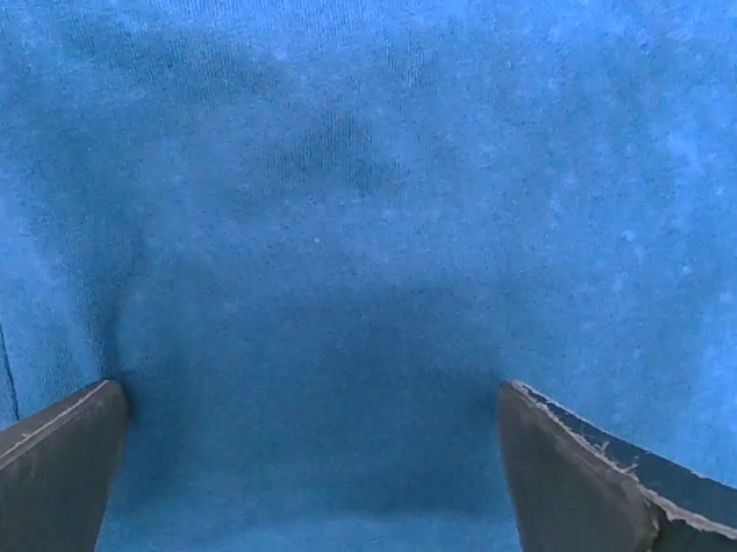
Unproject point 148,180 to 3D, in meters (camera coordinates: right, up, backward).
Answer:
(-0.048, 0.021, -0.137)

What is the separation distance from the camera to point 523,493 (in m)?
0.128

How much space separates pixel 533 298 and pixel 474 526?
59 mm

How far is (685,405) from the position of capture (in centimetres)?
16.0

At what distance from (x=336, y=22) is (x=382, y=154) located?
29mm

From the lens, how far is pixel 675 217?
0.494ft

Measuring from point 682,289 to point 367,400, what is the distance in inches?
3.12

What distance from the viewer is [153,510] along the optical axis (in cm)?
15.0

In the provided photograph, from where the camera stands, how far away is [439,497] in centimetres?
15.7

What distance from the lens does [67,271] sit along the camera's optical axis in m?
0.135

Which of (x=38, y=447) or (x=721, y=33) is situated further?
(x=721, y=33)

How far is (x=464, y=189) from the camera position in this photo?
0.144m

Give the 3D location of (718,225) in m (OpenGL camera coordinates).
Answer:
(0.082, 0.012, -0.152)

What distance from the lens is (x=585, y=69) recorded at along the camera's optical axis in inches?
5.61

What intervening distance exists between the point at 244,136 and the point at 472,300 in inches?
2.47

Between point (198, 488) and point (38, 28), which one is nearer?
point (38, 28)

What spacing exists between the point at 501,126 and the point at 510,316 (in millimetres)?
43

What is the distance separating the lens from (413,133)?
14.1 cm

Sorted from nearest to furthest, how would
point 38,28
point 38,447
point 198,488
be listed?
point 38,447 < point 38,28 < point 198,488

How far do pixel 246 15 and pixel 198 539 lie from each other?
12.2cm

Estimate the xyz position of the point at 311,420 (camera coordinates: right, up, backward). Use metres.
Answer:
(-0.013, -0.034, -0.150)

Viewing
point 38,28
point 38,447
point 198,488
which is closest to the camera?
point 38,447

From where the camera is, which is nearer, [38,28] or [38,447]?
[38,447]
